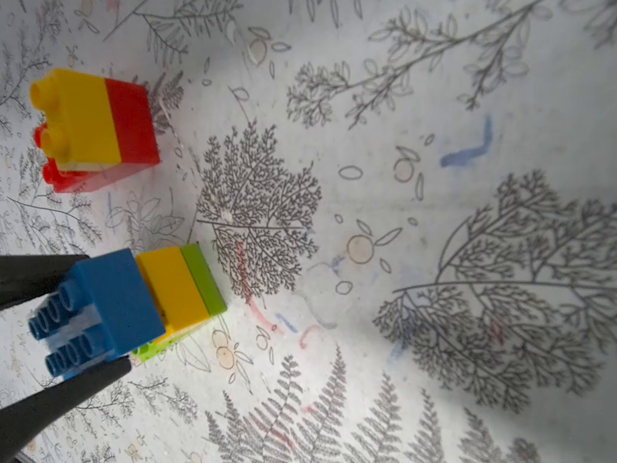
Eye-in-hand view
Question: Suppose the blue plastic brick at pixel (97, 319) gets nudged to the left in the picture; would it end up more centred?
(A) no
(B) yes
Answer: (A) no

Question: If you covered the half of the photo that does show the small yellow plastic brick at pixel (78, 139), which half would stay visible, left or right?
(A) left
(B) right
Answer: (B) right

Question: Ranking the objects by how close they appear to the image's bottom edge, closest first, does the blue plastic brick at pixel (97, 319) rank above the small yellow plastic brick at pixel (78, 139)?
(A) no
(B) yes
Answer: (B) yes

